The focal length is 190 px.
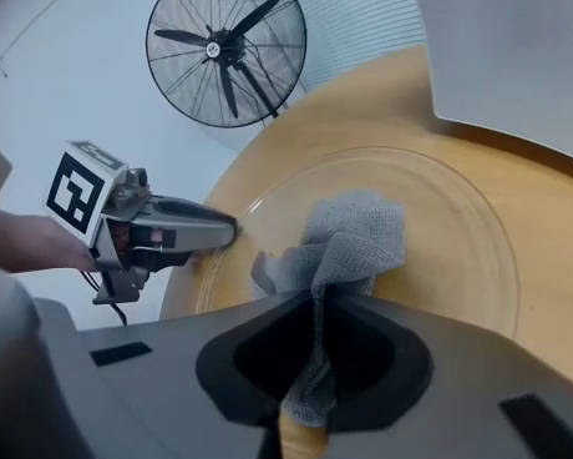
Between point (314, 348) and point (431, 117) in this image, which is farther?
point (431, 117)

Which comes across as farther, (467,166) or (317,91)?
(317,91)

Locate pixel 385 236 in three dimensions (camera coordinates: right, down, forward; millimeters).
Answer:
(62, 6, 109)

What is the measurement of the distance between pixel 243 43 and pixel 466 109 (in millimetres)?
928

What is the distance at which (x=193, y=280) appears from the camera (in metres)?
0.225

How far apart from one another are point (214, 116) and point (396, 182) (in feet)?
3.187

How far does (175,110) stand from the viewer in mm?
886

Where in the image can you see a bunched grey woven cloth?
(349,232)

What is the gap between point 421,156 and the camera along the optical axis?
13.2 cm

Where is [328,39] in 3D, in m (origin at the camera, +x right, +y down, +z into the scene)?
(0.159, -0.874, 0.596)

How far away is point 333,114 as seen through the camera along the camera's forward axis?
0.279 meters

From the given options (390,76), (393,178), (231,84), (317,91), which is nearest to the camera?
(393,178)

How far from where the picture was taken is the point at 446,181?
109 mm

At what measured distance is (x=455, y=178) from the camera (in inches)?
4.15

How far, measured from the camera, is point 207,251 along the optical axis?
24.1 cm

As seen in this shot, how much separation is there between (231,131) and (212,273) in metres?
1.117

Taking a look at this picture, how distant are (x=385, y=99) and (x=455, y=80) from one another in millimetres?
166

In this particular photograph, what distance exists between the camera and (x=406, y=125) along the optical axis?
0.165 metres
